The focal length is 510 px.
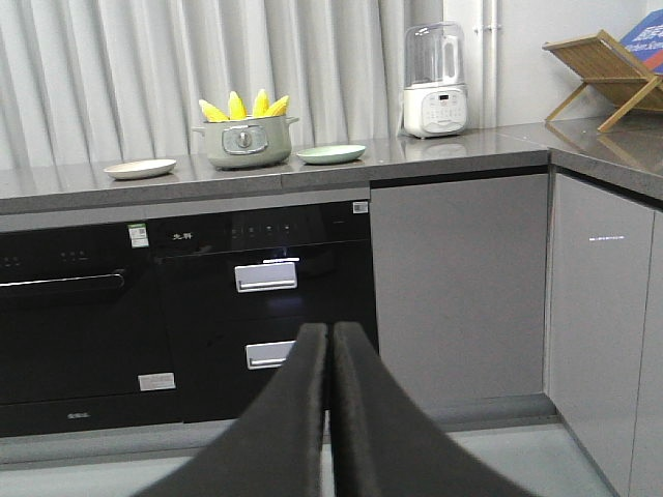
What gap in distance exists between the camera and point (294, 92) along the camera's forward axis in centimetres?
185.5

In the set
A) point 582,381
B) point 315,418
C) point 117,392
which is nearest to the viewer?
point 315,418

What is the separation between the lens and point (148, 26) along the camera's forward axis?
5.777 feet

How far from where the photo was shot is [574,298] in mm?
1256

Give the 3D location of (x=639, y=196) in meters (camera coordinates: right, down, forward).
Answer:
(0.578, -0.069, 0.975)

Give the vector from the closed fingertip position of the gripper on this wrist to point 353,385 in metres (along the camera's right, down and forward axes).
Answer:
(0.004, -0.003, -0.030)

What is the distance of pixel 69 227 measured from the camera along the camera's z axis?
4.378 ft

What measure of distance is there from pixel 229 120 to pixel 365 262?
1.812ft

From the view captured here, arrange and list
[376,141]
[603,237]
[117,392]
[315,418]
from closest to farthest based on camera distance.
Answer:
[315,418]
[603,237]
[117,392]
[376,141]

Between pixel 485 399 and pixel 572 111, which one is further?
pixel 572 111

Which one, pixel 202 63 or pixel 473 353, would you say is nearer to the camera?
pixel 473 353

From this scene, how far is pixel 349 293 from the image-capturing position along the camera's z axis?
4.665 feet

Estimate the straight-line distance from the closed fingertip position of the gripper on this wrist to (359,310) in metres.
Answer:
1.331

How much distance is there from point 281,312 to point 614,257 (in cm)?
83.5

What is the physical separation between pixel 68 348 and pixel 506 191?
1.255 meters

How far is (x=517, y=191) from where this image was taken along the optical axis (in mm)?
1336

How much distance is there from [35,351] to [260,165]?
31.59 inches

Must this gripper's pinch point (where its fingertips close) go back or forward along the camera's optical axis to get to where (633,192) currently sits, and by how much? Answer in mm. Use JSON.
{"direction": "forward", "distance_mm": 877}

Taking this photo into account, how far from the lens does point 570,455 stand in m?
1.403

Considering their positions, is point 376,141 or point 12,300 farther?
point 376,141

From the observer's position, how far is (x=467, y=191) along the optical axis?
133.4 centimetres

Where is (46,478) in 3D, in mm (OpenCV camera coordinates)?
(-833, 717, 1502)

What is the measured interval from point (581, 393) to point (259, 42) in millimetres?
1457

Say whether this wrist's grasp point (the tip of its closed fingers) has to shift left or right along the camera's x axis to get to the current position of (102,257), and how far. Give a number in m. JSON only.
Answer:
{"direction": "left", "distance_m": 0.603}

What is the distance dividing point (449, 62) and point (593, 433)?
1163 millimetres

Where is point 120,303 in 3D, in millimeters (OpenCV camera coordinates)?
(-571, 192, 1394)

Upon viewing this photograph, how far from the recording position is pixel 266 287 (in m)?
1.422
